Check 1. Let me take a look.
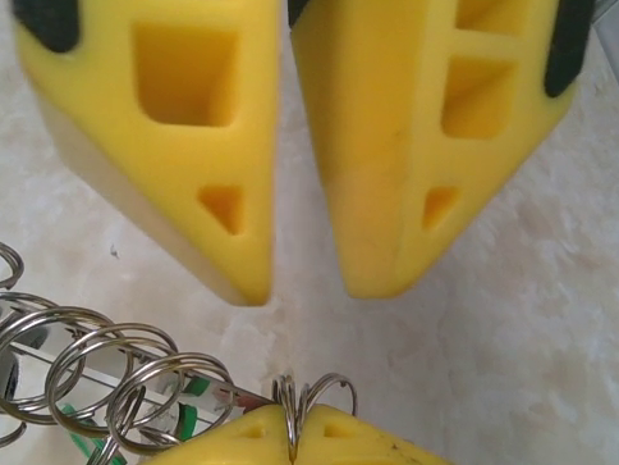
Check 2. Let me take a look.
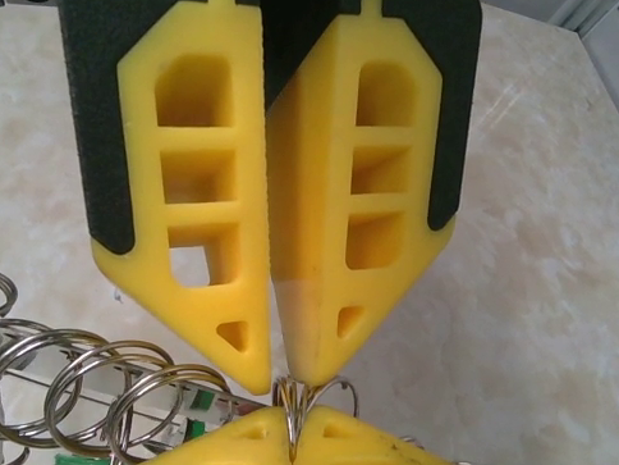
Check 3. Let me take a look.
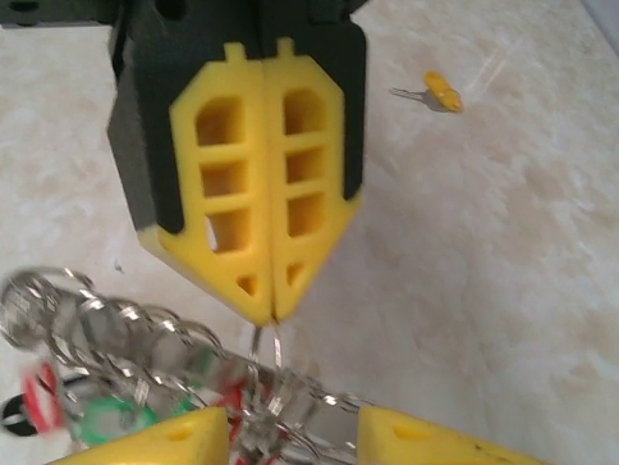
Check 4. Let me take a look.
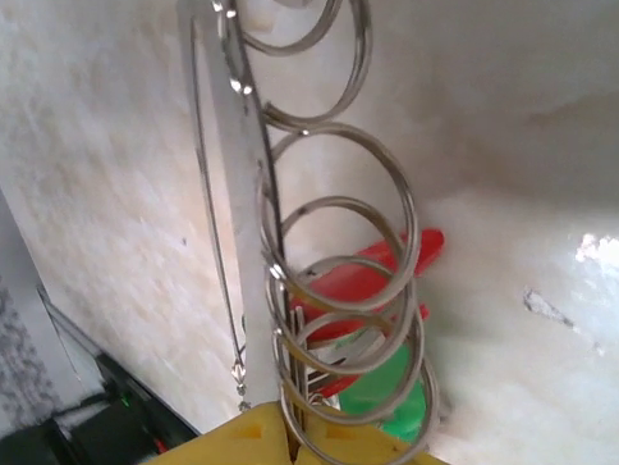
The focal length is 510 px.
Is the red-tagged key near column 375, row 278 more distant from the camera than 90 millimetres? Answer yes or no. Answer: Yes.
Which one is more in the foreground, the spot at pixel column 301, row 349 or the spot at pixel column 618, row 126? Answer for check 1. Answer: The spot at pixel column 301, row 349.
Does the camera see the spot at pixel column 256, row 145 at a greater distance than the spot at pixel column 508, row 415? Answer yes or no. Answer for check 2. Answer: No.
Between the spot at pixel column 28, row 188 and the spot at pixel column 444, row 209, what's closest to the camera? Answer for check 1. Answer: The spot at pixel column 444, row 209.
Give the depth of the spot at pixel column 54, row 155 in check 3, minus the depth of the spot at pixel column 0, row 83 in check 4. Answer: -95 millimetres.
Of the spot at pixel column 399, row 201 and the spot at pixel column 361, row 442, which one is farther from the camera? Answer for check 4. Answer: The spot at pixel column 399, row 201.
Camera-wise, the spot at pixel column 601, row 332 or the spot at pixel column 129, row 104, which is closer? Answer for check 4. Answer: The spot at pixel column 601, row 332.
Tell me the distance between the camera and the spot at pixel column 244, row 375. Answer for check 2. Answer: Around 82 millimetres.
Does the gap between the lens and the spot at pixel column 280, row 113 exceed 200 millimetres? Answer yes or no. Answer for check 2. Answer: No.
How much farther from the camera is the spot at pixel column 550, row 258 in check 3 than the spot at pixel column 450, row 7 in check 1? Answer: 315 millimetres.
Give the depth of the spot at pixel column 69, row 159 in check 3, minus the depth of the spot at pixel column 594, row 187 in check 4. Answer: 195 millimetres.
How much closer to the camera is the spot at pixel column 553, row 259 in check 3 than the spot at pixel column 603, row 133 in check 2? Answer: 193 millimetres.
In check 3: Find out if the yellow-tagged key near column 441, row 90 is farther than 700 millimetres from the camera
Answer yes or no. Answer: No.
